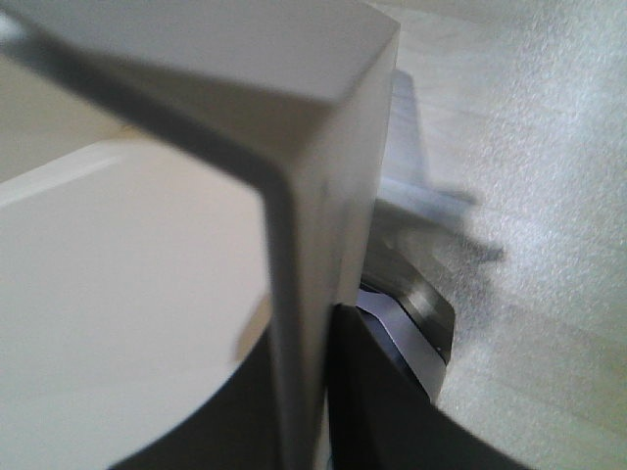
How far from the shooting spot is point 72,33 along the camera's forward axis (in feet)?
0.243

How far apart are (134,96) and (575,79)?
2.244 ft

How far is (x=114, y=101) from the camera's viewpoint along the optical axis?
65 mm

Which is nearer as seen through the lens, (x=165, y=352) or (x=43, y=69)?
(x=43, y=69)

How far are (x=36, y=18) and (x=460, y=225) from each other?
2.263 ft

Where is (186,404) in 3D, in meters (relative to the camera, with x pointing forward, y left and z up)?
(0.253, 0.066, -0.096)

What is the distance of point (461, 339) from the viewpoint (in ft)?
2.439

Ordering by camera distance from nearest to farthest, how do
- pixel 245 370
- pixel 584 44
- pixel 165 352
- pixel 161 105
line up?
pixel 161 105, pixel 245 370, pixel 165 352, pixel 584 44

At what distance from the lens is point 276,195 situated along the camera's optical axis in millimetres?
63

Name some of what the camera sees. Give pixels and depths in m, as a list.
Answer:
- thin bin wall (304,323): 0.106 m

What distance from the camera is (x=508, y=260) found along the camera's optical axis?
2.272 ft

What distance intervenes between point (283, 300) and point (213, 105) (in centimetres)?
3.1

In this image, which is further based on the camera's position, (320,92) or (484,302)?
(484,302)

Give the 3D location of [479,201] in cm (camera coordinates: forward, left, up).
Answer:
(69.6, -23.4, 2.6)

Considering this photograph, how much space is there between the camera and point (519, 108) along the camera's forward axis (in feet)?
2.157

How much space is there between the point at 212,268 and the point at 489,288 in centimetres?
50.5

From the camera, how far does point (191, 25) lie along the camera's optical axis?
98mm

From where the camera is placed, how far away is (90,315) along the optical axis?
0.273 meters
